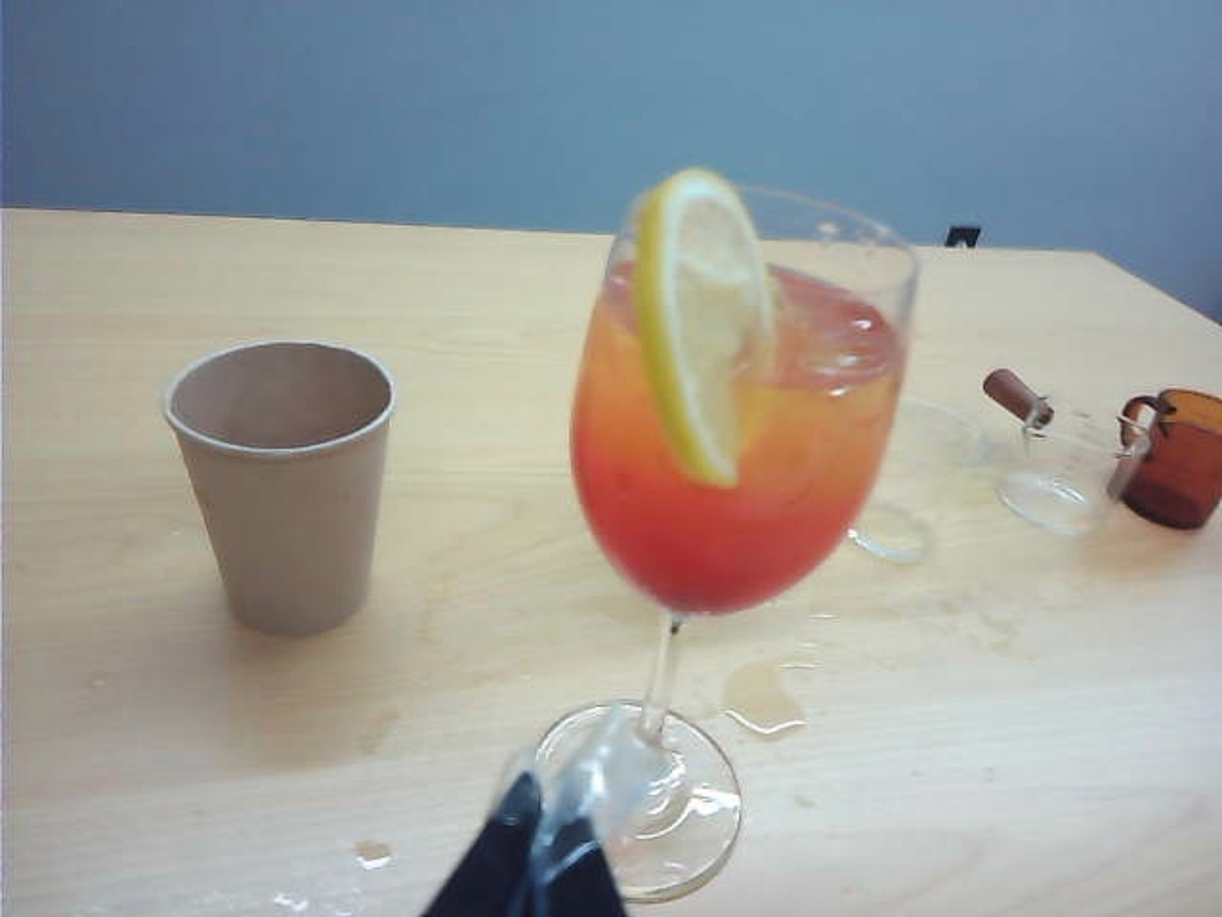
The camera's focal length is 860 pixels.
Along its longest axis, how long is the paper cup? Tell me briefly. I'd say 0.109 m.
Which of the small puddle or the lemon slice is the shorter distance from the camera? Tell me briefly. the lemon slice
